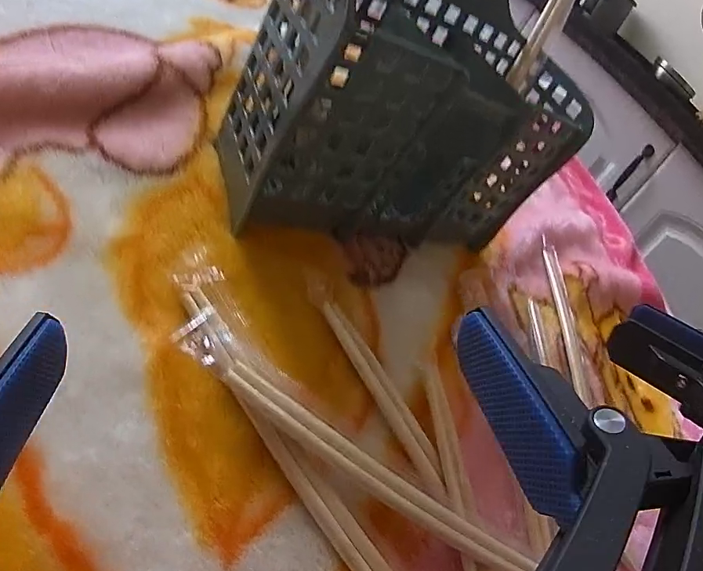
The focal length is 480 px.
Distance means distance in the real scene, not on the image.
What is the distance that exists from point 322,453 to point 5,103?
197 mm

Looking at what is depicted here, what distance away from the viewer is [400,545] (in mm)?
163

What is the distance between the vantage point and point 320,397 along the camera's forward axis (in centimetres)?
18.4

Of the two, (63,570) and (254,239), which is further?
(254,239)

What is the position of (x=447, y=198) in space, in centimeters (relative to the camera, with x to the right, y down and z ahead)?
(5.2, -4.4, 25.1)

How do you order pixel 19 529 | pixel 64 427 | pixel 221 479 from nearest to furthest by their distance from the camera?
pixel 19 529 < pixel 64 427 < pixel 221 479

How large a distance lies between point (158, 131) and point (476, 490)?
0.227 metres

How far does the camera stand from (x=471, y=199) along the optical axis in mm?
265

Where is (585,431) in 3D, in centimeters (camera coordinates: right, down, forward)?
(4.4, 2.9, 8.0)

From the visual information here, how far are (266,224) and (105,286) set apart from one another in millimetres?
85

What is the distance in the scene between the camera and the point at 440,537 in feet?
0.545

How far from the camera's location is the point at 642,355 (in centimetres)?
17.2

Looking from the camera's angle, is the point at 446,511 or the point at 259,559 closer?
the point at 259,559

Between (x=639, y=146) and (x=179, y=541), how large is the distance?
0.858m

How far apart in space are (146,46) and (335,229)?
0.547 feet

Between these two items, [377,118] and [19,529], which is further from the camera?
[377,118]

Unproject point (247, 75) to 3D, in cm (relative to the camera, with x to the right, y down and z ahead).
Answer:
(-4.8, -9.9, 20.9)

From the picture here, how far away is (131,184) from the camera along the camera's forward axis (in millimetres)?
190

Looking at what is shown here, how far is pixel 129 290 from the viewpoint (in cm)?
16.3

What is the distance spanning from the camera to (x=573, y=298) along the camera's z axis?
341 mm

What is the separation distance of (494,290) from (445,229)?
5.3 cm

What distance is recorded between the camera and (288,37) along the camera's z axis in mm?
175

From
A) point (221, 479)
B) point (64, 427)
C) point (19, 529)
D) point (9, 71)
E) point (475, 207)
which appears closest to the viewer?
point (19, 529)
